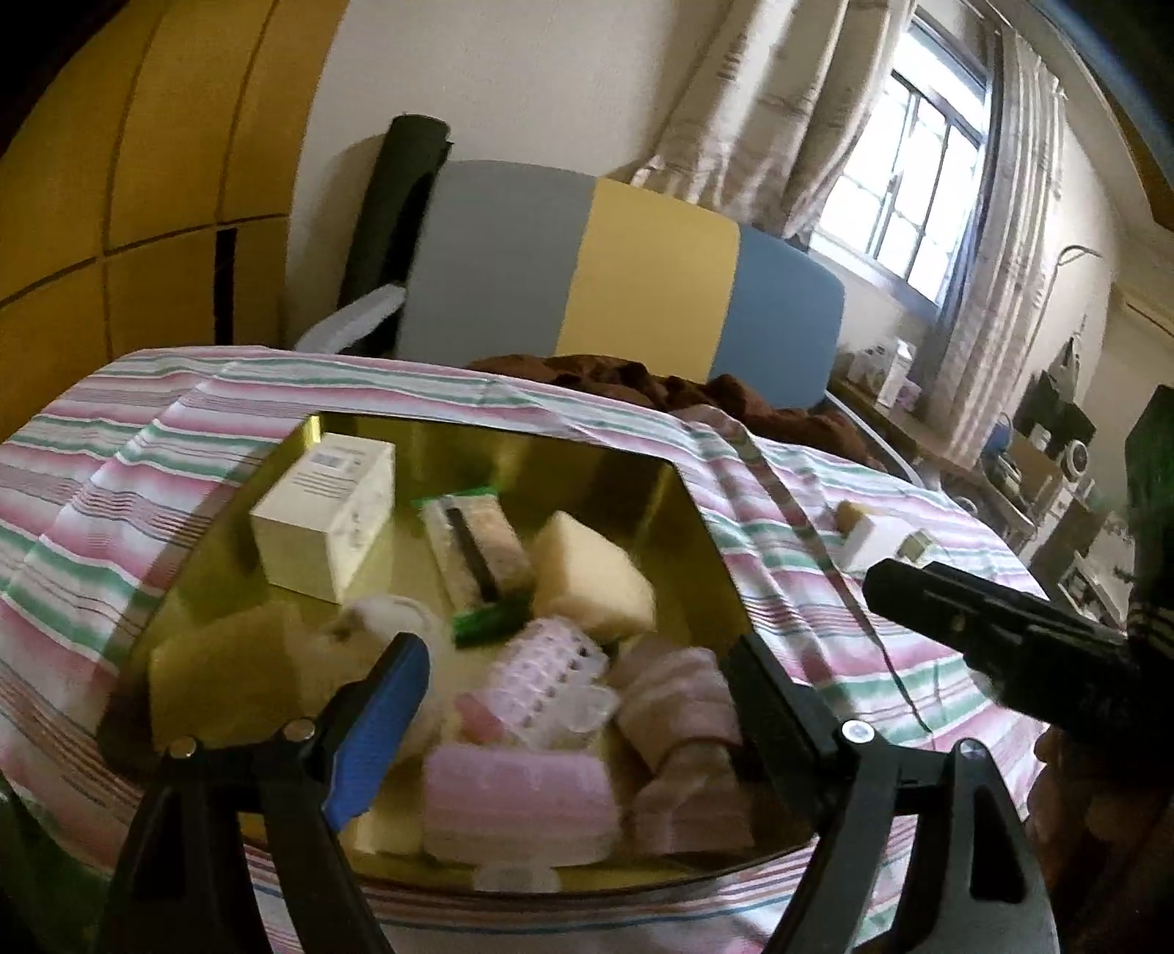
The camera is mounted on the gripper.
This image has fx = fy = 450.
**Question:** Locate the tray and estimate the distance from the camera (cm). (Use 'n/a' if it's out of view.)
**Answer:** <602, 470>, 32.9 centimeters

